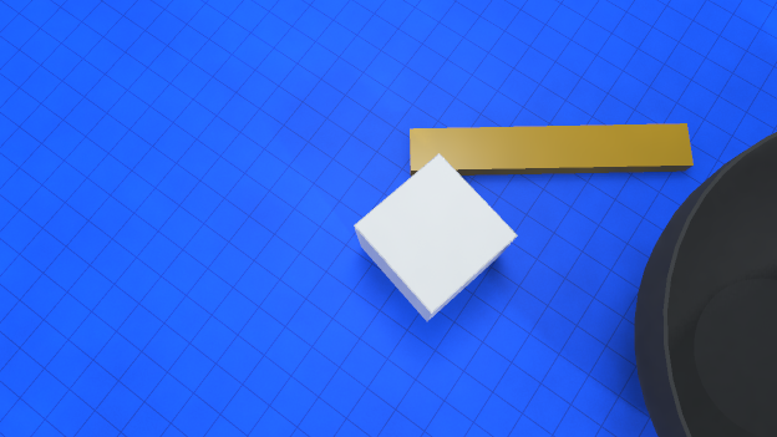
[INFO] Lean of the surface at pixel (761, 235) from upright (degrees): 49°
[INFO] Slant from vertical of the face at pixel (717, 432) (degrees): 55°
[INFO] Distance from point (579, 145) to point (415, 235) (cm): 11 cm
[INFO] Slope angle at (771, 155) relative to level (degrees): 78°
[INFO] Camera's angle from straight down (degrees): 13°
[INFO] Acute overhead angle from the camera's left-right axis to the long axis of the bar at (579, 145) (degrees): 1°
